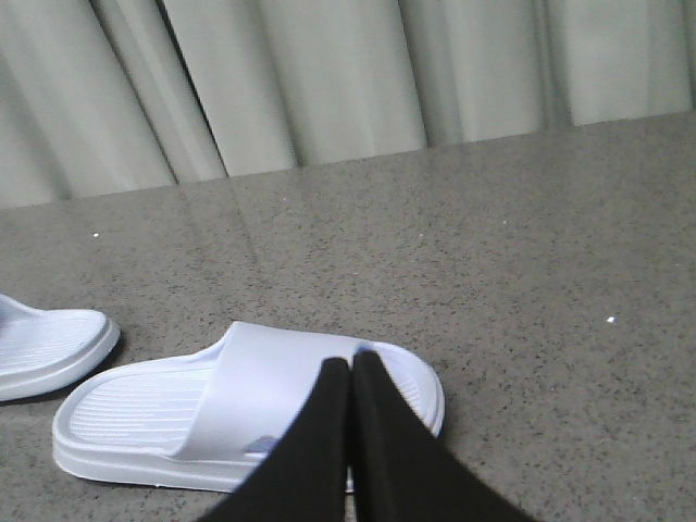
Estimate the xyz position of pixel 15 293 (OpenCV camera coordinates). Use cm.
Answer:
(-34.7, 4.5, 55.4)

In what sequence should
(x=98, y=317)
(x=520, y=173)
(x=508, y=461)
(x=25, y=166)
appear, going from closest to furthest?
(x=508, y=461) → (x=98, y=317) → (x=520, y=173) → (x=25, y=166)

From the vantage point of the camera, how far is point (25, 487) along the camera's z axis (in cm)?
32.9

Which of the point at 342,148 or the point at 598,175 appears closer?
the point at 598,175

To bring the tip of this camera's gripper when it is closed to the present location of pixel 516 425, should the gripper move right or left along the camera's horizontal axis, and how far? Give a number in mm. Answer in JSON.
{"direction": "right", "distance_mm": 89}

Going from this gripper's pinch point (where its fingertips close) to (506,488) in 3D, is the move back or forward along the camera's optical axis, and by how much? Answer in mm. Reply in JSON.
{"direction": "forward", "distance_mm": 147}

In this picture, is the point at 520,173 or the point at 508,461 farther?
the point at 520,173

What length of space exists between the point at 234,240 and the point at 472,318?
0.913 feet

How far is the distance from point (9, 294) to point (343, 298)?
37.0 centimetres

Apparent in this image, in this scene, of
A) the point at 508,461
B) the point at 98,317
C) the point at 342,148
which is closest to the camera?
the point at 508,461

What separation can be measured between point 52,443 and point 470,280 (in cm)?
31.5

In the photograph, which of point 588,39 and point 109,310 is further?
point 588,39

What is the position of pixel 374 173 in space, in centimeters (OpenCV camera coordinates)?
(2.6, -9.0, 62.5)

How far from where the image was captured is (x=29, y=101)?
2.329 feet

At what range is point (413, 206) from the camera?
1.761ft

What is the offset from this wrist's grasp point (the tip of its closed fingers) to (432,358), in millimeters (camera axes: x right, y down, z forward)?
(52, 40, 233)

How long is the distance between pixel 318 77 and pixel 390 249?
27.7 cm

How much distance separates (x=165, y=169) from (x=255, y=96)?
17.3cm

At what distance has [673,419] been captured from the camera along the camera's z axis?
27.8 centimetres

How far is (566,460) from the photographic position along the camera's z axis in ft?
0.889

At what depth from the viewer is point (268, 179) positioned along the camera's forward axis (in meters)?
0.677

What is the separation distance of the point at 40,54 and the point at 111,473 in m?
0.570

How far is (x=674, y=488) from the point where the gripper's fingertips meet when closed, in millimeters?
213

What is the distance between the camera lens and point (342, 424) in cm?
8.4

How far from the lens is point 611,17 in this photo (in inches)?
22.23

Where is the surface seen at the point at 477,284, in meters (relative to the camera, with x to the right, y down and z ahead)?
(0.096, 0.026, 0.407)

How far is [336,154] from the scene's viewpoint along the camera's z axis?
68.9cm
